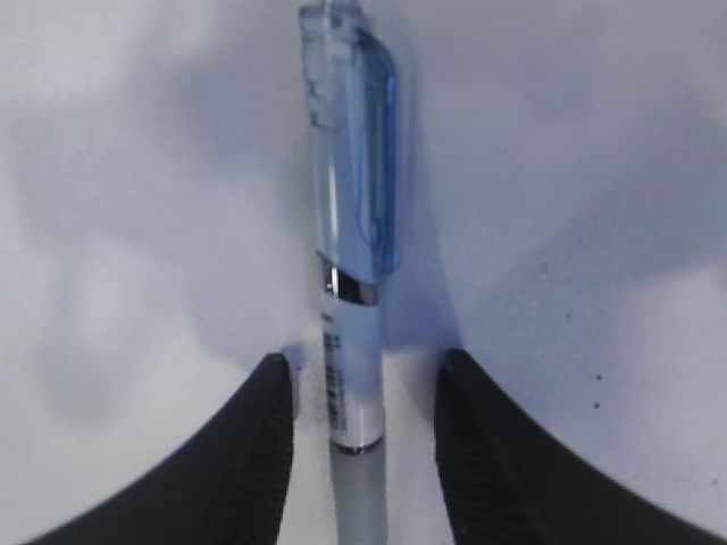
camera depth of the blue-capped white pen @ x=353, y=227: 100 mm
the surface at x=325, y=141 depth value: 95 mm
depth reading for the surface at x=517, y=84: 100 mm
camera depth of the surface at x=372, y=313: 107 mm
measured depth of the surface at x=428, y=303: 114 mm
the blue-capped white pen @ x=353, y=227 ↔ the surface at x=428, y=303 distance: 26 mm
